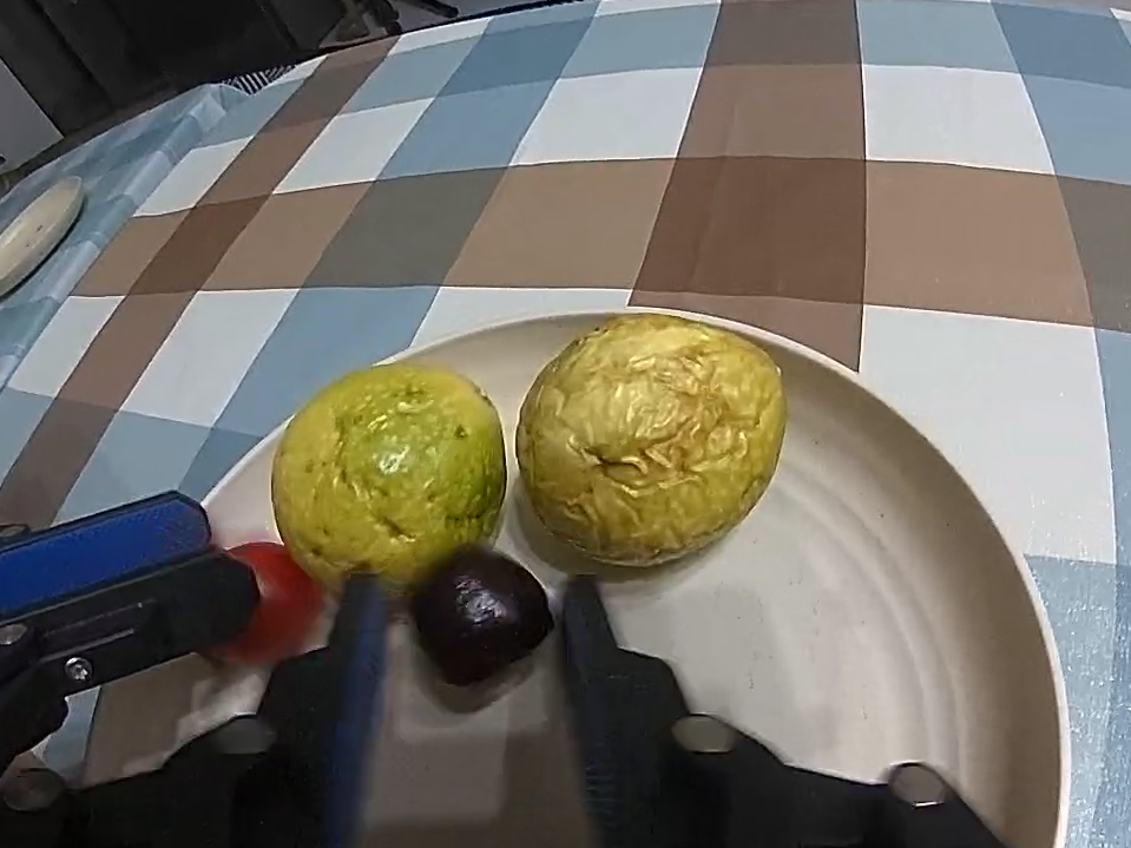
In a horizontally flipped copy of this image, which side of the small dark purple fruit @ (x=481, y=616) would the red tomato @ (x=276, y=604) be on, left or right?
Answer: right
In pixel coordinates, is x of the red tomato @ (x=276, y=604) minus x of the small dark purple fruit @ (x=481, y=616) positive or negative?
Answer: negative
